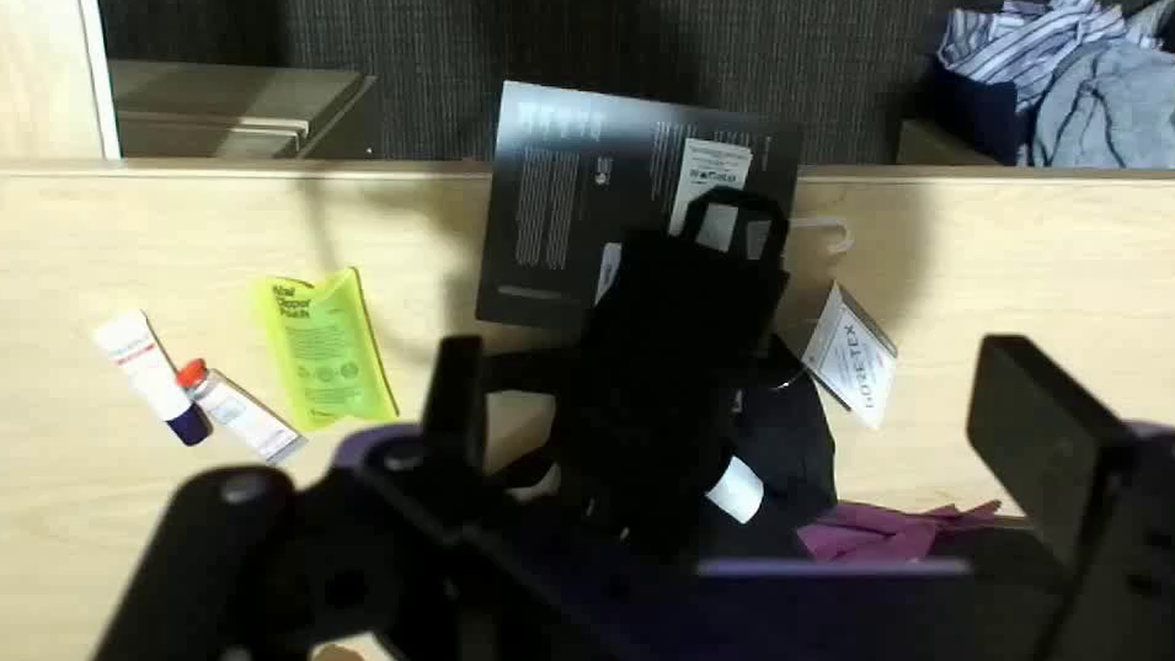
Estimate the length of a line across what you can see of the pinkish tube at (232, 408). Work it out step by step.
True size ≈ 7.9 cm
Edges: (180, 373), (294, 451)
Size in pixels = √((294 - 180)² + (451 - 373)²) = 138 px
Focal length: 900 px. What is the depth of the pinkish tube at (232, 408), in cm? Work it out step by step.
Depth = focal length × true size / size in pixels = 900 × 7.9 / 138 = 51.5 cm
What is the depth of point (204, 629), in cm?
8.5
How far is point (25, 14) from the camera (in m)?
0.510
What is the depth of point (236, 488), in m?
0.105
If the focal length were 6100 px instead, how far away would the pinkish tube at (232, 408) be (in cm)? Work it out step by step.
Depth = focal length × true size / size in pixels = 6100 × 7.9 / 138 = 349.2 cm
